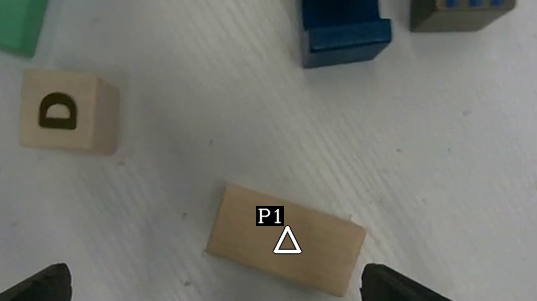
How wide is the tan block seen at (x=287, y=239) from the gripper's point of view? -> About 3.0 cm.
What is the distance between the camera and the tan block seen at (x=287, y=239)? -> 19.3 cm from the camera.
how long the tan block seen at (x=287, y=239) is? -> I make the tan block seen at (x=287, y=239) about 5.8 cm.
